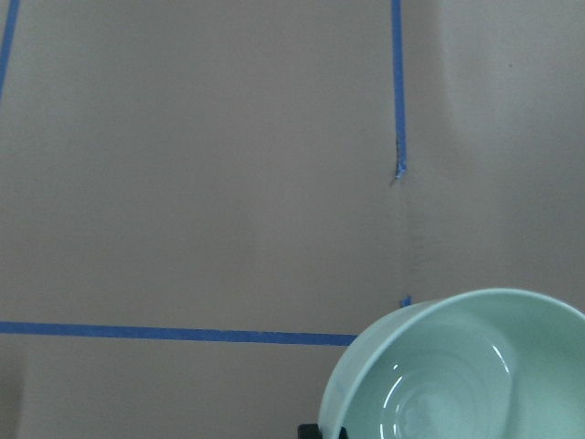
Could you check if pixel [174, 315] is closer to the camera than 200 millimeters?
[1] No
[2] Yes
[1] No
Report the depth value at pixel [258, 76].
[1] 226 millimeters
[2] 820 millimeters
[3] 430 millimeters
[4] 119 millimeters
[3] 430 millimeters
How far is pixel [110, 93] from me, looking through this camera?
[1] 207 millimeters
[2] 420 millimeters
[2] 420 millimeters
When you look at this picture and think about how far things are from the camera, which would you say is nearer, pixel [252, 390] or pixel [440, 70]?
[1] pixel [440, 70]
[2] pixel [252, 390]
[2] pixel [252, 390]
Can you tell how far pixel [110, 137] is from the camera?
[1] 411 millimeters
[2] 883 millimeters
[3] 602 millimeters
[1] 411 millimeters
